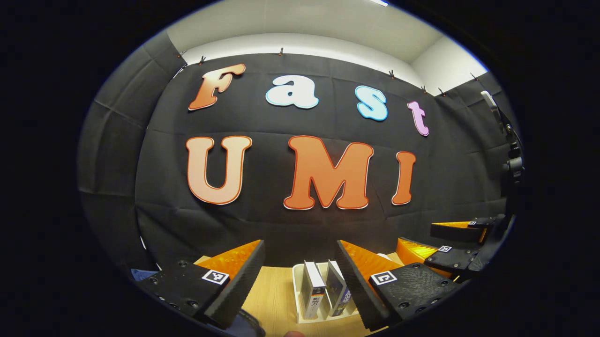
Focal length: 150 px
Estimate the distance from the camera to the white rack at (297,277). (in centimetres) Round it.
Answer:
Approximately 40 cm.
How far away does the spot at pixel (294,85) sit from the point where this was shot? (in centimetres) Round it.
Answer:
Approximately 59 cm.
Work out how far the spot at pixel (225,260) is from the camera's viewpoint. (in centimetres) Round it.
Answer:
Approximately 9 cm.
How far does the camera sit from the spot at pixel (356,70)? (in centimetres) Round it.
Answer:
Approximately 62 cm.
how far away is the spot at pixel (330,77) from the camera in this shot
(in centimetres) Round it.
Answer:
Approximately 60 cm.
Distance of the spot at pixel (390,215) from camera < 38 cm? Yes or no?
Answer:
No.
